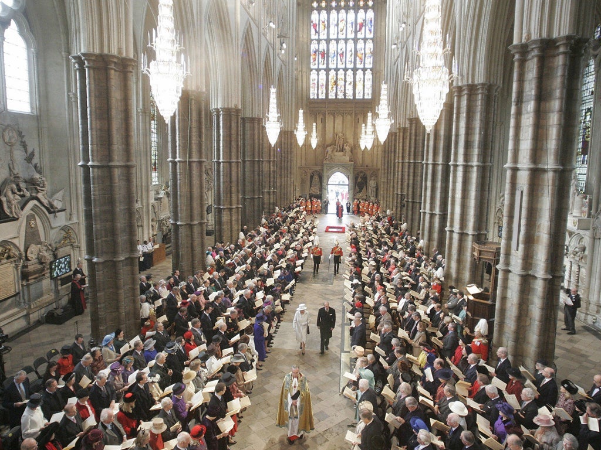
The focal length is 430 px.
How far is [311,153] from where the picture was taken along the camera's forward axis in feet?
161

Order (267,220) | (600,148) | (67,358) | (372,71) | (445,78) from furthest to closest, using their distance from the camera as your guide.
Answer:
(372,71) → (267,220) → (600,148) → (445,78) → (67,358)

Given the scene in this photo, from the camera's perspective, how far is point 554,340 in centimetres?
998

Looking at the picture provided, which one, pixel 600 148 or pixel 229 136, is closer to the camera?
pixel 600 148

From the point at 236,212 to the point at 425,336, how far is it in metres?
15.9

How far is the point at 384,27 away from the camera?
150 ft

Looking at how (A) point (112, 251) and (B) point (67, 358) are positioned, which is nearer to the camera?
(B) point (67, 358)

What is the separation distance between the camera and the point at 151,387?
27.4 feet

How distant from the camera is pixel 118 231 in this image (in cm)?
1210

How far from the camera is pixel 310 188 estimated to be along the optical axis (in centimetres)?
4900

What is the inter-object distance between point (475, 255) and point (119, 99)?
12.1 metres

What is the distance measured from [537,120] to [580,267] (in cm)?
895

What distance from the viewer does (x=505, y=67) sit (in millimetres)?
21844

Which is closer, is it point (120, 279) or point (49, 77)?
point (120, 279)

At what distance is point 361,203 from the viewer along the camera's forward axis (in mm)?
45094

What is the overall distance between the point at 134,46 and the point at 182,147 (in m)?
7.45

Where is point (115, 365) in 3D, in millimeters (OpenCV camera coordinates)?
(-3699, 2820, 8680)

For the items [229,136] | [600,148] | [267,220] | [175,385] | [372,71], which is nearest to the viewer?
[175,385]

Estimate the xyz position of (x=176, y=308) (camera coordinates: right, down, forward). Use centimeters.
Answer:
(-365, 247, 1282)

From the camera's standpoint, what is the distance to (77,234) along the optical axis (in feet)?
57.5

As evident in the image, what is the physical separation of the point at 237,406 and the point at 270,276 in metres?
8.43

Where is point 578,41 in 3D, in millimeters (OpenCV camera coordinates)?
(5982, -3948, 9352)

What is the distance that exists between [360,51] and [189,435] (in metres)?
46.8
